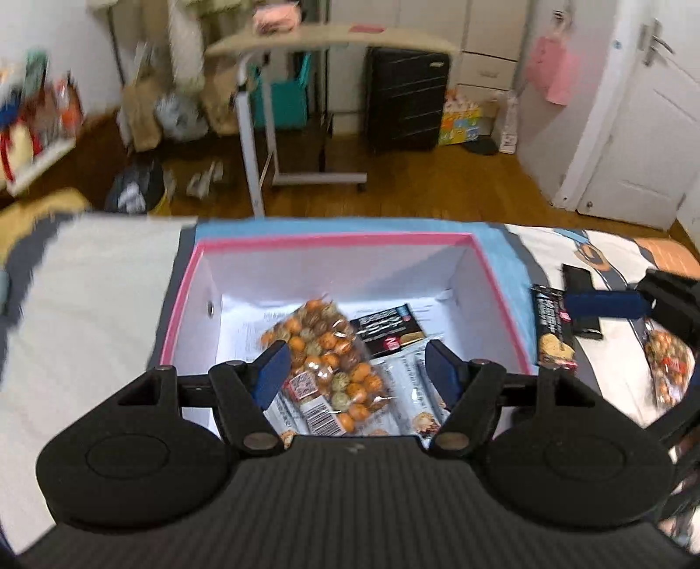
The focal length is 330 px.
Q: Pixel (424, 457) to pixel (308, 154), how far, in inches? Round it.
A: 56 in.
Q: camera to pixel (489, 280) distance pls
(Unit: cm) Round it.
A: 28 cm.
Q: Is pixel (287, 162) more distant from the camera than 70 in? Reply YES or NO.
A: NO.
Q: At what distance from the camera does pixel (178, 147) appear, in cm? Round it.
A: 131 cm.
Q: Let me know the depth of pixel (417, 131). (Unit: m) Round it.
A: 1.35 m.
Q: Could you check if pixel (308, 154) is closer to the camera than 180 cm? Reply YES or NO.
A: YES.
